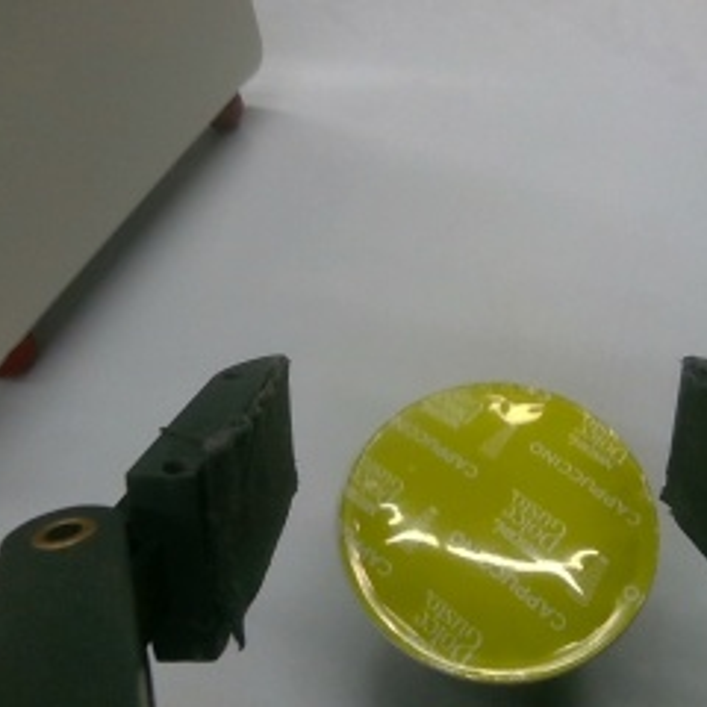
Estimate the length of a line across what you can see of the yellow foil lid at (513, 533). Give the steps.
Actual size: about 5.1 cm
Endpoints: (343, 533), (655, 533)
Size in pixels = 655 - 343 = 312 px
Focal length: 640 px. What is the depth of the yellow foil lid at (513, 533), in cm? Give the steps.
Depth = focal length * actual size / size in pixels = 640 * 5.1 / 312 = 10.5 cm
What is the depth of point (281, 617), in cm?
13.5
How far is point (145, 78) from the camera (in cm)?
18.3
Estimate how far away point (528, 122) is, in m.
0.244
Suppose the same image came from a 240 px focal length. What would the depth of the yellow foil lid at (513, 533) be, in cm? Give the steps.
Depth = focal length * actual size / size in pixels = 240 * 5.1 / 312 = 3.9 cm
